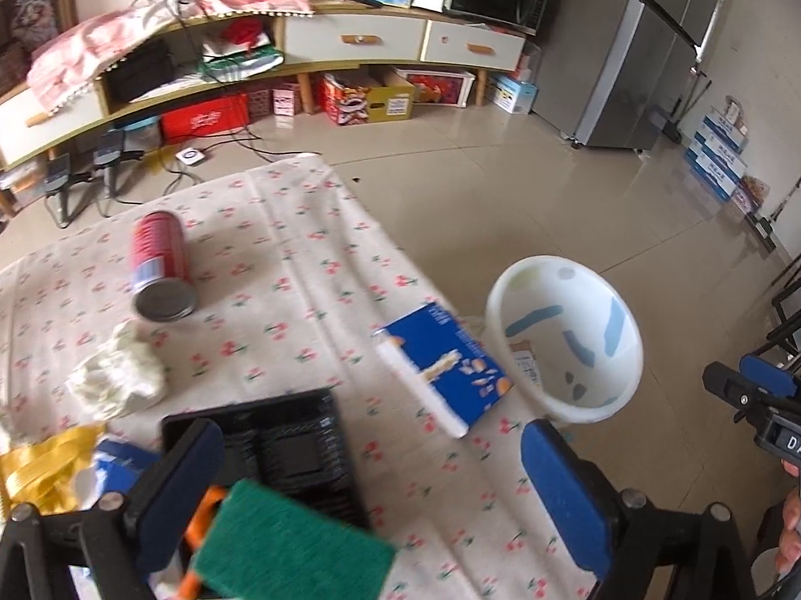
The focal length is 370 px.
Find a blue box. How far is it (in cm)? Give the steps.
Location: (439, 362)
Edge pixels: (400, 318), (485, 412)
Apparent size = √((485 - 400)² + (412 - 318)²) = 127 px
Physical size ≈ 9.0 cm
Distance from the camera = focal length × physical size / apparent size = 370 × 9.0 / 127 = 26.2 cm
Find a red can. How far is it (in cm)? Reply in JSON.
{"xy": [163, 293], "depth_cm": 23.8}
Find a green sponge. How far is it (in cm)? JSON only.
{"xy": [298, 565], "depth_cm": 13.6}
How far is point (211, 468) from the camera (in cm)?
9.8
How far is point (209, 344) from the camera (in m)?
0.257
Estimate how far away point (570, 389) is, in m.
0.437
